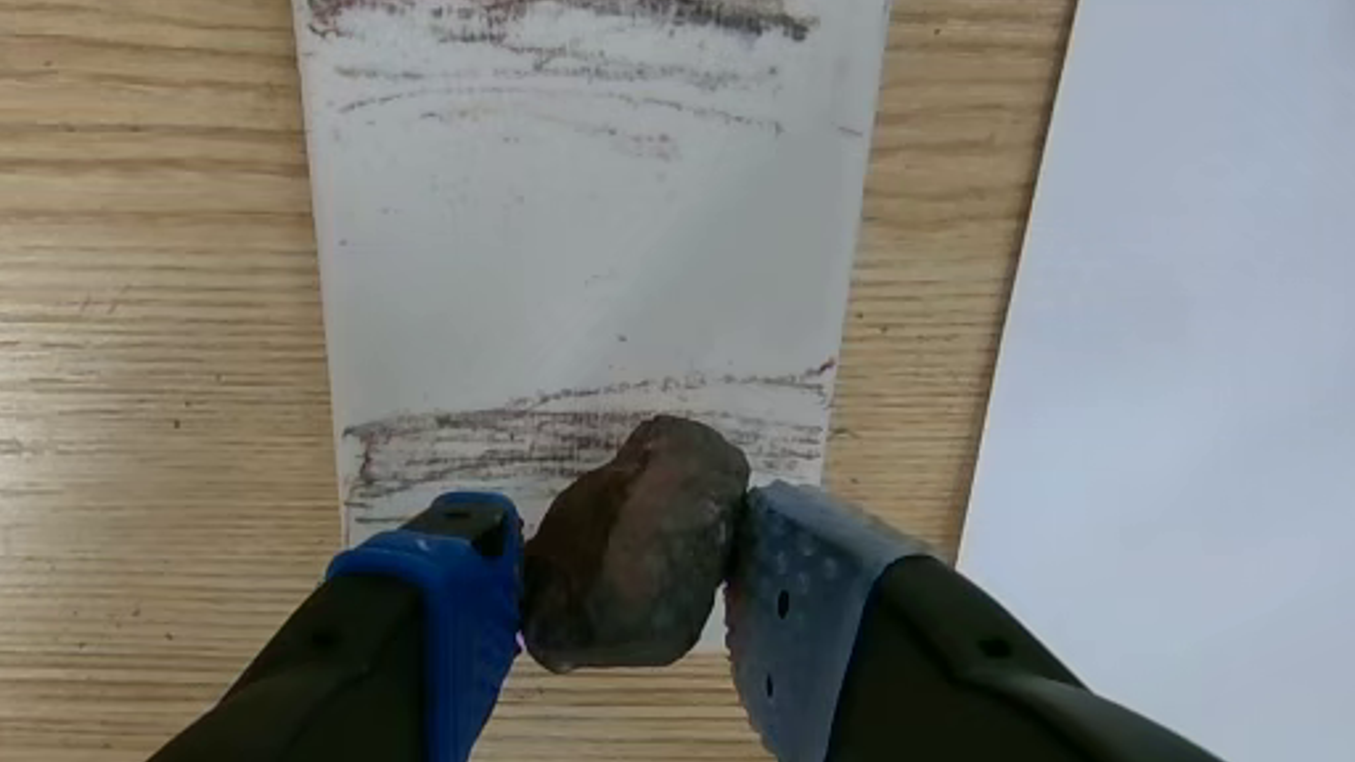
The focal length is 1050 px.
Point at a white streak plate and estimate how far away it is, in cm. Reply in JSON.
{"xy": [588, 194], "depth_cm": 11.6}
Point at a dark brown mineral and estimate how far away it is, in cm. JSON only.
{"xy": [636, 546], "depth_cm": 12.6}
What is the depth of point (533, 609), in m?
0.137
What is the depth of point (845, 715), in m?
0.117
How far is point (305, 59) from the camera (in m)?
0.111
